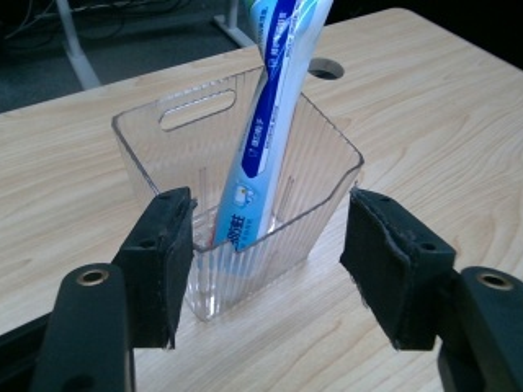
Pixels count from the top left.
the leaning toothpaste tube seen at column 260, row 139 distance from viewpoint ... 19 cm.
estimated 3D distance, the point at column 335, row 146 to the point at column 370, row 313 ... 13 cm.
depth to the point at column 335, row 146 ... 21 cm.
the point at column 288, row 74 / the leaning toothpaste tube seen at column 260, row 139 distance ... 4 cm.
